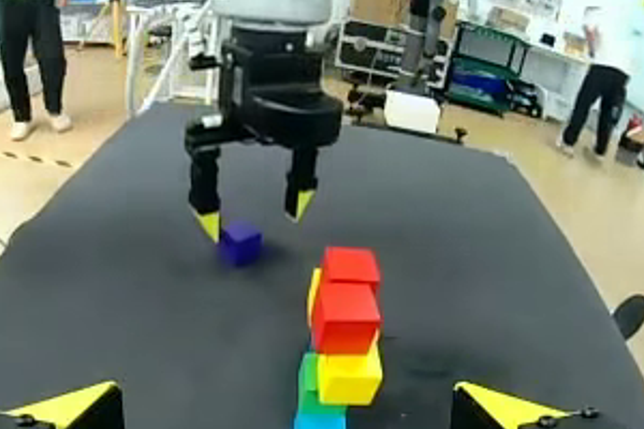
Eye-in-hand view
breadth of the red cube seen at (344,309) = 1.4 inches
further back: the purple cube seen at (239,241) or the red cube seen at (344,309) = the purple cube
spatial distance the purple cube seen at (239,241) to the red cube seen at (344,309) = 8.0 inches
